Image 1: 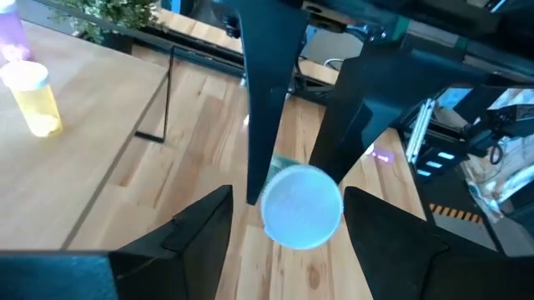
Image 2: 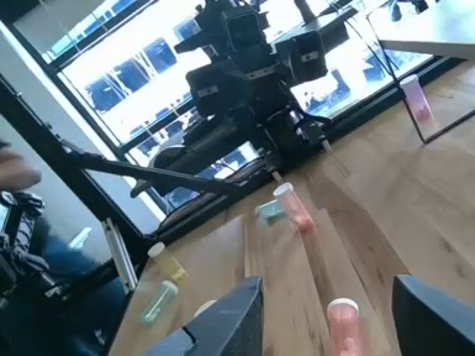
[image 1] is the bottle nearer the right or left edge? Left
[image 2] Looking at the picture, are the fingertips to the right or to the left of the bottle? Left
